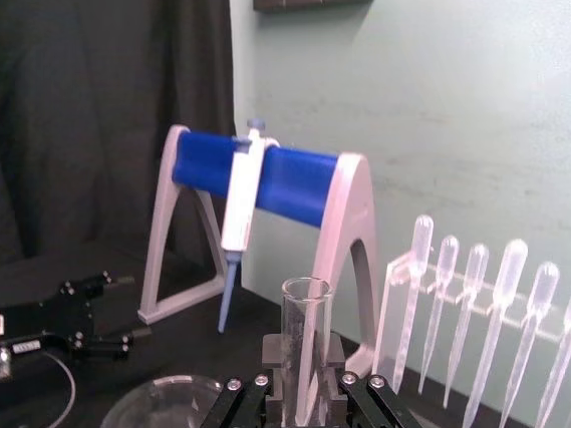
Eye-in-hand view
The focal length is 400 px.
Estimate the true distance between the spot at pixel 184,229 and the spot at pixel 2,134. In mm, please. -> 435 mm.
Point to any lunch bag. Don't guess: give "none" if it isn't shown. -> none
tube visible? Return a boolean. -> True
